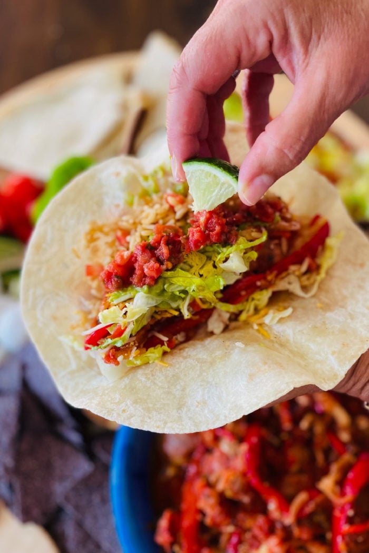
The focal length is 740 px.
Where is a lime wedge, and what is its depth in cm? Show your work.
Location: (210, 181)
Opposite edges: (183, 164), (232, 195)
Size in pixels = √((232 - 183)² + (195 - 164)²) = 58 px
True size ≈ 3.0 cm
Depth = focal length · true size / size in pixels = 740 · 3.0 / 58 = 38.3 cm
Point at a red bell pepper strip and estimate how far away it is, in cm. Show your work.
Location: (275, 269)
Opposite edges: (223, 300), (328, 234)
Size in pixels = √((328 - 223)² + (300 - 234)²) = 124 px
True size ≈ 7.1 cm
Depth = focal length · true size / size in pixels = 740 · 7.1 / 124 = 42.4 cm
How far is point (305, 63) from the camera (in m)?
0.346
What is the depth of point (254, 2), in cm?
34.5
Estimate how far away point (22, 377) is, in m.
0.565
